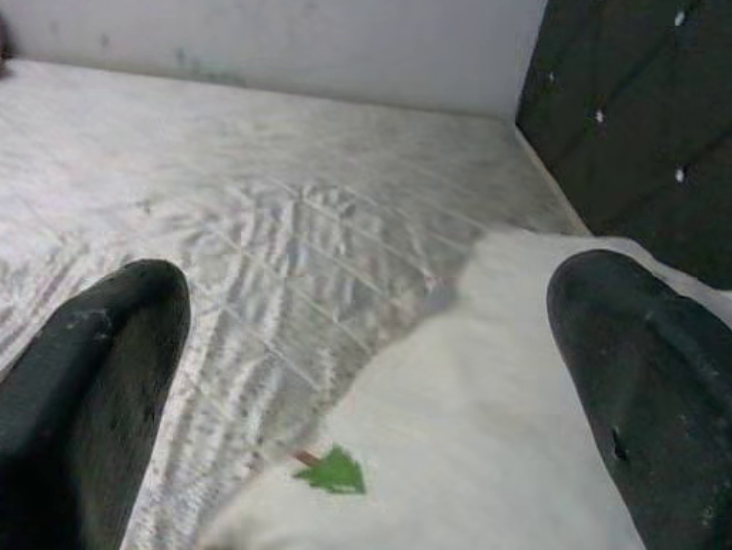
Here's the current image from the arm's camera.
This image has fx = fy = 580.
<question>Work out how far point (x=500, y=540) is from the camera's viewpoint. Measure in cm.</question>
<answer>34.9</answer>
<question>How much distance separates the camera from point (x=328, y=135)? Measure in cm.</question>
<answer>121.5</answer>
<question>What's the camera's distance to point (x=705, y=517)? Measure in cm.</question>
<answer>6.8</answer>
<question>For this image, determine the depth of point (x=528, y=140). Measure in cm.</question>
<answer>132.5</answer>
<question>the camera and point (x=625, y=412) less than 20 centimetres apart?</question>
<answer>Yes</answer>
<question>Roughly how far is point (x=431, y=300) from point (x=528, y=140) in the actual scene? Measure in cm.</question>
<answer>85.9</answer>
